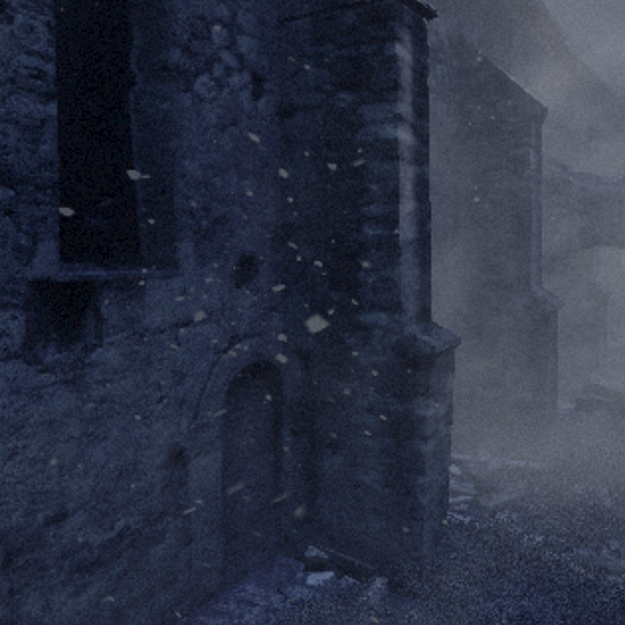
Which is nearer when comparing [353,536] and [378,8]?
[378,8]

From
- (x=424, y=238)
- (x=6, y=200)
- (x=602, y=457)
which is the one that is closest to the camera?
(x=6, y=200)

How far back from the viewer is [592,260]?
12339 mm

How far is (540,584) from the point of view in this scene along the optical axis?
522cm

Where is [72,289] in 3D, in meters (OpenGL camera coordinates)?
(-1.55, 0.15, -4.10)

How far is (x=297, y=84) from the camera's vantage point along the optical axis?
5.61 metres

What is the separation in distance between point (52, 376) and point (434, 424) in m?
3.05

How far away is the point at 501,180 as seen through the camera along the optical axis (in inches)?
351

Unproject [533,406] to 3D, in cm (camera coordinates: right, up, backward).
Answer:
(313, -132, -901)

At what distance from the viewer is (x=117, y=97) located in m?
4.67

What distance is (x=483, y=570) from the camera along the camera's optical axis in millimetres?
5277

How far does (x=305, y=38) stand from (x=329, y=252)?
1.88 meters

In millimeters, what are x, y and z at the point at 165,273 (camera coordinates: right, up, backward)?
(-1105, 295, -4745)

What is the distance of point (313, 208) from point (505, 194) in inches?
170

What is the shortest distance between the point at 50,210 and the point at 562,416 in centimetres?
924

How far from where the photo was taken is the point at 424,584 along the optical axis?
5.39 metres

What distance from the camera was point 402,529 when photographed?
5465 millimetres

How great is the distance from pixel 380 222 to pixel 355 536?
2823 mm

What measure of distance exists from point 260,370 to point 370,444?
118 centimetres

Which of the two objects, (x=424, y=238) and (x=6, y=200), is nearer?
(x=6, y=200)

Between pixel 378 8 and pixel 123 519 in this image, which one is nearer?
pixel 123 519

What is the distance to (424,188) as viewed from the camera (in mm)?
5566

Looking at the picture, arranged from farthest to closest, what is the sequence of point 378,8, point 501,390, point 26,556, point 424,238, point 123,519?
point 501,390, point 424,238, point 378,8, point 123,519, point 26,556
